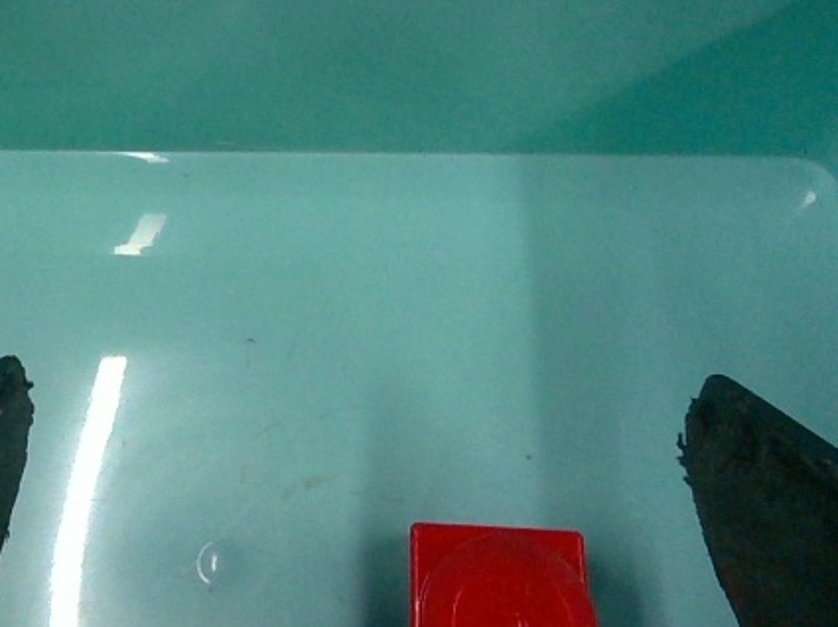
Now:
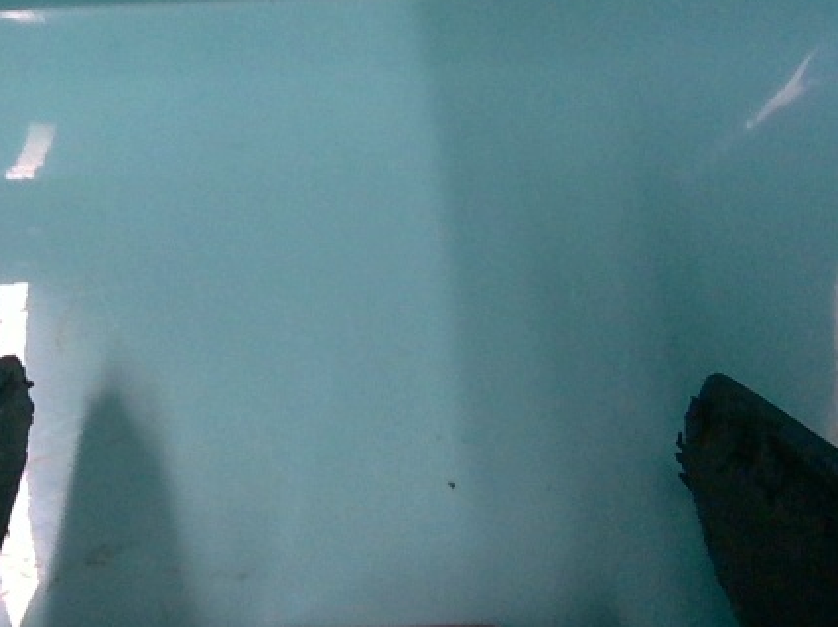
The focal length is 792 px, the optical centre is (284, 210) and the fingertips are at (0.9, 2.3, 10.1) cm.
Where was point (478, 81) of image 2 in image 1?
[556, 213]
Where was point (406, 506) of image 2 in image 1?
[498, 470]
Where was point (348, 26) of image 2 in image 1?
[472, 173]
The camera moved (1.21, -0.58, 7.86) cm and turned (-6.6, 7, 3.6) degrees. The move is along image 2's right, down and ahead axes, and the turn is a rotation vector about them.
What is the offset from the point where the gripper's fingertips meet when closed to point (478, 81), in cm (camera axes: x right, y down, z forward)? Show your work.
Match in image 1: (556, 213)
Lens distortion: small
Without the rotation = (556, 213) rotated by (6.6, -7, -3.6) degrees = (450, 109)
Shift in x = 450 - 478 = -28 px
Pixels from centre = 450 - 284 = 166 px
Depth = (focal length × move right - pixels from centre × move ahead) / shift = (792 × 1.21 - 166 × 7.86) / (-28) = (958.32 - 1304.76) / (-28) = -346.44 / (-28) = 12.4 cm
Right of the camera = (x - centre x) × depth / focal length = (478 - 284) × 12.4 / 792 = 3.0 cm
Down from the camera = (y - centre y) × depth / focal length = (81 - 210) × 12.4 / 792 = -2.0 cm
Offset = (right, down, depth) - fingertips = (3.0, -2.0, 12.4) - (0.9, 2.3, 10.1) = (2.1, -4.3, 2.3) cm
Between the fingers? no
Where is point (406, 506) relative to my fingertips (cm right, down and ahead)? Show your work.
Match in image 1: (498, 470)
Lens distortion: small
Without the rotation = (498, 470) rotated by (6.6, -7, -3.6) degrees = (404, 357)
Shift in y = 357 - 506 = -149 px
Pixels from centre = 357 - 210 = 147 px
Depth = (focal length × move down - pixels from centre × move ahead) / shift = (792 × (-0.58) - 147 × 7.86) / (-149) = (-459.36 - 1155.42) / (-149) = -1614.78 / (-149) = 10.8 cm
Right of the camera = (x - centre x) × depth / focal length = (406 - 284) × 10.8 / 792 = 1.7 cm
Down from the camera = (y - centre y) × depth / focal length = (506 - 210) × 10.8 / 792 = 4.0 cm
Offset = (right, down, depth) - fingertips = (1.7, 4.0, 10.8) - (0.9, 2.3, 10.1) = (0.8, 1.7, 0.7) cm
Between the fingers? no
